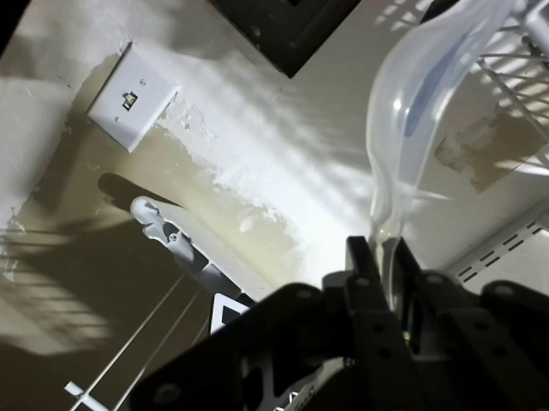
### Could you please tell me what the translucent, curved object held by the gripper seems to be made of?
Clear, smooth plastic

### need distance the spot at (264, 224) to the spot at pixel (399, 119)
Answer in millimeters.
402

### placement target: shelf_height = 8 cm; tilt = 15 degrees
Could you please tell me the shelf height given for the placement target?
The shelf height given is 8 cm.

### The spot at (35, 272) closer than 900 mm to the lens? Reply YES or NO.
YES

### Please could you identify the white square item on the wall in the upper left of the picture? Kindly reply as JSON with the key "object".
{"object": "wall plate with a socket"}

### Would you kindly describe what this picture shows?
A black robotic gripper holds a translucent object in front of a patchy white and beige wall, with white wire racks and a wall plate also in view.

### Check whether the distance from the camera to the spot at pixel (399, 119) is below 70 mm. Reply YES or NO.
NO

